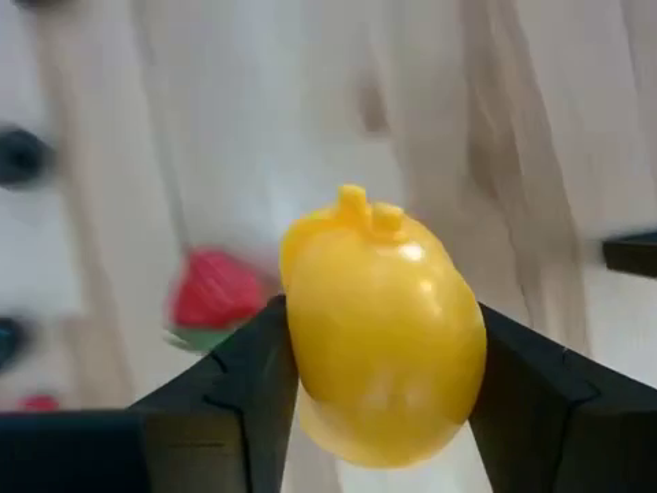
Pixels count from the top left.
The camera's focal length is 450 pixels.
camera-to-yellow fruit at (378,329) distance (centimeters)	7.8
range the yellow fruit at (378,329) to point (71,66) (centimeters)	17.0
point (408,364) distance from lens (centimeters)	7.8
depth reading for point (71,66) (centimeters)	17.6
